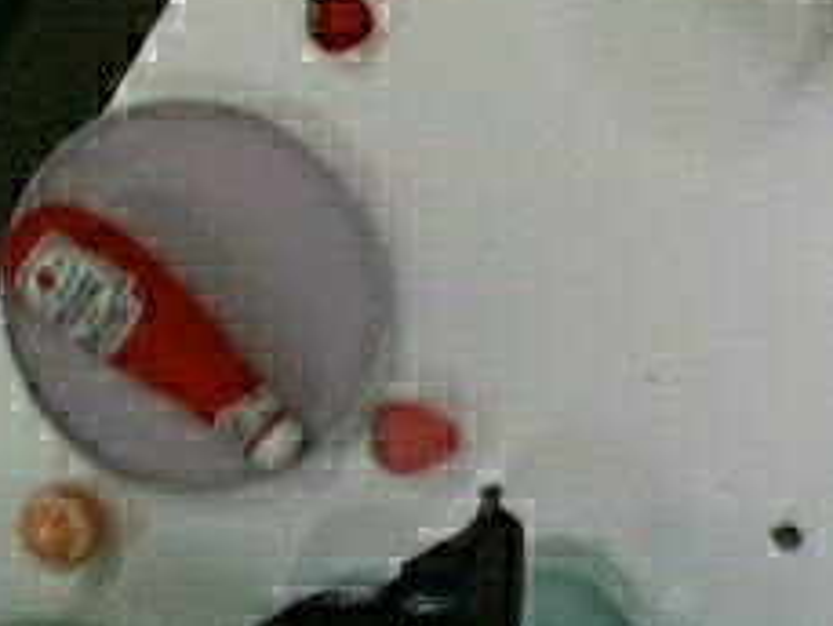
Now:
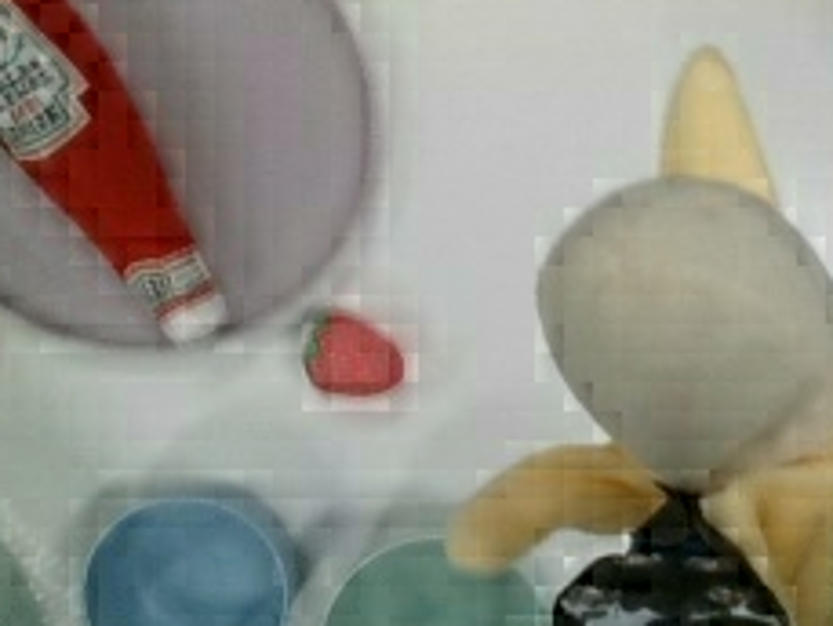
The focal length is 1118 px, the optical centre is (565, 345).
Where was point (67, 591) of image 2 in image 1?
out of view
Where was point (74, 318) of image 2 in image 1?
[188, 482]
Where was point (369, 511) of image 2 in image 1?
hidden
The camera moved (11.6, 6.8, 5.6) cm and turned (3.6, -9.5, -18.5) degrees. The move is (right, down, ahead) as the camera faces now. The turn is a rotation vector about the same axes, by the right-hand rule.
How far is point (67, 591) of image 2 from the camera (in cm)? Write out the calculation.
Same point in image 1: out of view, so can't triangulate
Depth ≈ 52.4 cm
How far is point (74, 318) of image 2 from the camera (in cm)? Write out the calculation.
Same point in image 1: (188, 482)
Lens distortion: small
Corrected for the turn = (188, 482) rotated by (-3.6, 9.5, 18.5) degrees = (347, 452)
Parallax in x = 347 - 74 = 273 px
Pixels from centre = 347 - 565 = -218 px
Depth = (focal length · move right - pixels from centre · move ahead) / parallax = (1118 · 11.6 - (-218) · 5.6) / 273 = (12968.8 - (-1220.8)) / 273 = 14189.6 / 273 = 52.0 cm
